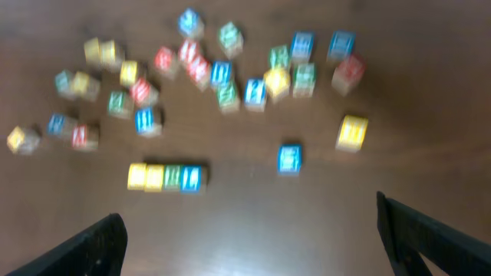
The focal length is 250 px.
### Can you tell me the distance from the gripper's fingers to the yellow block at (136, 175)?
335 millimeters

### I'd like the distance from the camera to the blue block at (290, 150).
346 millimeters

### does the gripper need to shift left to line up with the blue block at (290, 150)
Answer yes or no.
no

